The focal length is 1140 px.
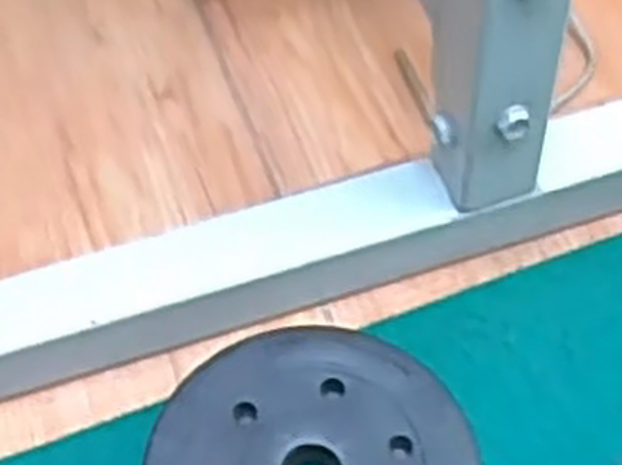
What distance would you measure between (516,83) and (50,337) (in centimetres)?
29.5

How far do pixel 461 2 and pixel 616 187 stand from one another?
184mm

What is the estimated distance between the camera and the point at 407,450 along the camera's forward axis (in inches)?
23.56

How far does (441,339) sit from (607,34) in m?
0.297

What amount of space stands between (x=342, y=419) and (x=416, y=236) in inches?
4.91

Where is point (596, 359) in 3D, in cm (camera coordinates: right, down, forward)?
(16.4, 7.3, 64.9)

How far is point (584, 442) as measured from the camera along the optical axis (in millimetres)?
620

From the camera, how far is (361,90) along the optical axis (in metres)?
0.802

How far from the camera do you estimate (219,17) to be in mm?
847

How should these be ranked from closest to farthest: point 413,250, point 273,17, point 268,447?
point 268,447
point 413,250
point 273,17

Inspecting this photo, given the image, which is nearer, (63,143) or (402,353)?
(402,353)

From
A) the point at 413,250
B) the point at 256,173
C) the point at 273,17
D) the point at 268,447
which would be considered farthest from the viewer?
the point at 273,17

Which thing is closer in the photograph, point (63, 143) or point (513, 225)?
point (513, 225)

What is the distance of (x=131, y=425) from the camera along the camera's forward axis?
25.39 inches

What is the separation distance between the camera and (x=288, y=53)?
0.823 metres

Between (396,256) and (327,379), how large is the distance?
9.9cm

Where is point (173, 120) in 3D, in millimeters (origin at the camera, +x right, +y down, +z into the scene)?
(-95, -77, 793)

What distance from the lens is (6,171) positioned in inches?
30.46

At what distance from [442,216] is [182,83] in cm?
24.2

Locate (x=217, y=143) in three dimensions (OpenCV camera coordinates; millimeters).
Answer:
(-63, -60, 779)

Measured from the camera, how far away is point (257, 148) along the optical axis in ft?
2.541

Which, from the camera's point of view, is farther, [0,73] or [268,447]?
[0,73]

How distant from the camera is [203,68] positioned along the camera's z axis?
82.0 cm
